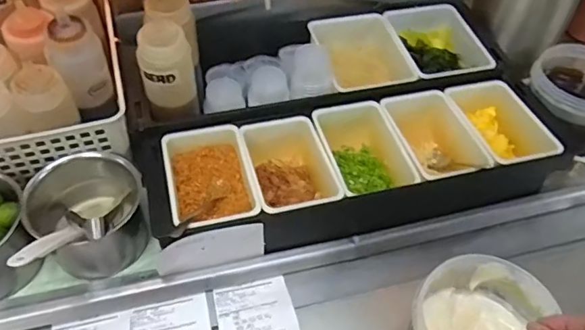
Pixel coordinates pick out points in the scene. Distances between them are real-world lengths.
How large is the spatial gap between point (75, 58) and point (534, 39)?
0.614 metres

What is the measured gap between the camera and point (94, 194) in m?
0.603

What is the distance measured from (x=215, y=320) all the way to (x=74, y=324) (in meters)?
0.143

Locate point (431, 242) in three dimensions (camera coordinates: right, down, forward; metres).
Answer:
(0.160, 0.089, 0.589)

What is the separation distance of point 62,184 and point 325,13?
1.341 ft

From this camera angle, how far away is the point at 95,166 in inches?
22.76

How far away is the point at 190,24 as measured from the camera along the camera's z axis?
57.8 cm

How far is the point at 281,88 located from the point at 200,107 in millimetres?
102

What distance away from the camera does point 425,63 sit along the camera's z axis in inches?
28.24

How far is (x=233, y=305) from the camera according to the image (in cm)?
53.9

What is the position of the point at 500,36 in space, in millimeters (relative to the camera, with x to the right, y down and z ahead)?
(304, -188, 750)

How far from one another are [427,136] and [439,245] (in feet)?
0.529

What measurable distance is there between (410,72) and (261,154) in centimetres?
22.0

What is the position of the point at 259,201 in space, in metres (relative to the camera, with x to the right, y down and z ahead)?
(-0.034, 0.038, 0.532)

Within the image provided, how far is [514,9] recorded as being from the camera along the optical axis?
2.372ft

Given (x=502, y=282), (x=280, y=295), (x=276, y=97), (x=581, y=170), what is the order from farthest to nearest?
(x=581, y=170)
(x=276, y=97)
(x=280, y=295)
(x=502, y=282)

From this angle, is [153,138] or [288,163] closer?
[153,138]

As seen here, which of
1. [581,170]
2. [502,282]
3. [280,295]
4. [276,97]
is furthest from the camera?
[581,170]

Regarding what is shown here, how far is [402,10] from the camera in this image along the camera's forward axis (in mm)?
737

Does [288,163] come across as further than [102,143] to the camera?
Yes

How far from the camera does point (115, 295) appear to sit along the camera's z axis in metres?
0.551

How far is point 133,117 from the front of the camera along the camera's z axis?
588 mm
